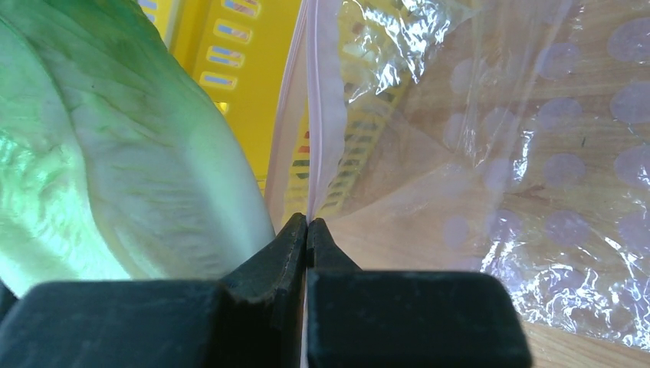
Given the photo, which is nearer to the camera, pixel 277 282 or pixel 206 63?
pixel 277 282

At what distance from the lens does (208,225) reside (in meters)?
0.139

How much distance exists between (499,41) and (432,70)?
6.1 centimetres

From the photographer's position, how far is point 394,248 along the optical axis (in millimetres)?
341

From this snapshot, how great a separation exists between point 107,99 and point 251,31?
105 mm

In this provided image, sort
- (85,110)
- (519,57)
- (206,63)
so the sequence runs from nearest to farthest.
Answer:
(85,110) < (206,63) < (519,57)

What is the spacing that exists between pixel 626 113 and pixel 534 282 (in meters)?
0.128

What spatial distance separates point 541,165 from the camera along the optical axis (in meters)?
0.242

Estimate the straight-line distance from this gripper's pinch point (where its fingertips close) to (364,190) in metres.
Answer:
0.229

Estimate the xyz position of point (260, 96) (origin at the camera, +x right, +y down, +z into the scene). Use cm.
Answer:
(-4.3, -6.0, 23.1)

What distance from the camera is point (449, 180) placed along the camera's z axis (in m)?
0.297

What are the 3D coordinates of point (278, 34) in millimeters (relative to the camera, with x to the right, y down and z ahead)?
(-28, -95, 212)

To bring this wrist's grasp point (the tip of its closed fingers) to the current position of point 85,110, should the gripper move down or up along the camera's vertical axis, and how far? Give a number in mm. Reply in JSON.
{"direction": "up", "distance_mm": 44}

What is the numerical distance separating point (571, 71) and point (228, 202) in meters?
0.250

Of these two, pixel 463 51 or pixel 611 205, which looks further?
pixel 463 51

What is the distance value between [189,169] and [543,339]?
0.869 ft

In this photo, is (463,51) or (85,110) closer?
(85,110)

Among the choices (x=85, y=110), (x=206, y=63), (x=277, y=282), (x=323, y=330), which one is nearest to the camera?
(x=323, y=330)

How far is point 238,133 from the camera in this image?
0.781ft

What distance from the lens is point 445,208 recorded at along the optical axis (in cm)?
29.9

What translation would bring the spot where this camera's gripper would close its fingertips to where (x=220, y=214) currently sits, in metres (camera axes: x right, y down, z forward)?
(-0.037, -0.004, -0.009)

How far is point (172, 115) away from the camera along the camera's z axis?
0.135 metres

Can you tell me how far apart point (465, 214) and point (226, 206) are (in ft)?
0.722

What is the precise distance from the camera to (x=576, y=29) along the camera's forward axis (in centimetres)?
22.9

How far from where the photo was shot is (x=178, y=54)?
0.177 meters

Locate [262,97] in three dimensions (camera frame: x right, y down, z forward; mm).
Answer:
(-42, -60, 233)

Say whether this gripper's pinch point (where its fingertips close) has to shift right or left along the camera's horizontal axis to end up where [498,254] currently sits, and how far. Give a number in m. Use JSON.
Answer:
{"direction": "right", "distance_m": 0.148}
